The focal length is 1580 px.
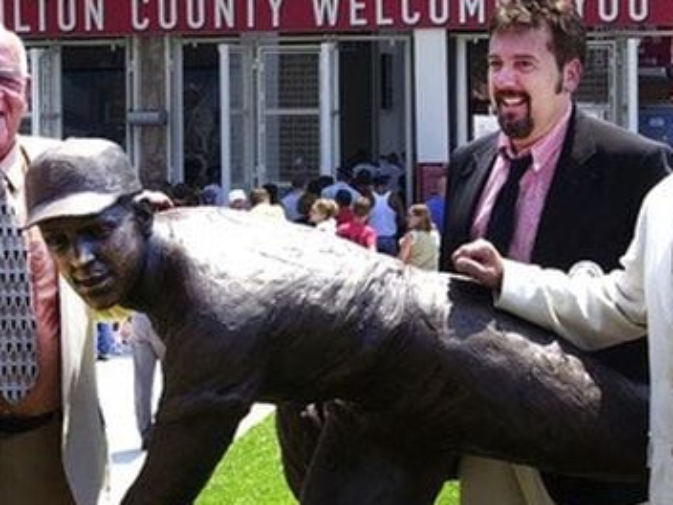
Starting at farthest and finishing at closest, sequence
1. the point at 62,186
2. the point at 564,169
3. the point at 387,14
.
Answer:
the point at 387,14
the point at 564,169
the point at 62,186

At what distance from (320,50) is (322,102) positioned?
0.61 m

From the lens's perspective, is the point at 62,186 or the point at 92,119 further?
the point at 92,119

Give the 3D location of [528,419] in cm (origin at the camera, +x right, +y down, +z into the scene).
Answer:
(38, 33, 311)

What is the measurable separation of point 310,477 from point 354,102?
15.9 metres

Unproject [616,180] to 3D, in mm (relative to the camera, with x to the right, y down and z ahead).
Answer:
(627, -160, 3517)

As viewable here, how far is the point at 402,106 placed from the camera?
61.6ft

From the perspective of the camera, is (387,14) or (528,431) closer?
(528,431)

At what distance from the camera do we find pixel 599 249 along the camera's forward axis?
3.53m

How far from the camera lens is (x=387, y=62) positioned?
62.1ft

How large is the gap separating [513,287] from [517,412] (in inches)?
10.3

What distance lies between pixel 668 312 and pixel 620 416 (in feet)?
0.89

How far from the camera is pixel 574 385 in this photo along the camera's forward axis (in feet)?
10.4

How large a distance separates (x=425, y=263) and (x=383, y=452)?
8.62 m

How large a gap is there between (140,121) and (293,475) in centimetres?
1497

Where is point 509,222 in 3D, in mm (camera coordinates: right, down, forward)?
(395, -68, 3590)

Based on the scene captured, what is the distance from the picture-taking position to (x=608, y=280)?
11.0ft

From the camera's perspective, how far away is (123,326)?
37.6 ft

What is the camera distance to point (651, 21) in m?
16.6

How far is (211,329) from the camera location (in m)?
2.84

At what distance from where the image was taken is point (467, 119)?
60.5 ft

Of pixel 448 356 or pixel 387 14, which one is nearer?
pixel 448 356

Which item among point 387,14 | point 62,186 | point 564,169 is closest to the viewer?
point 62,186
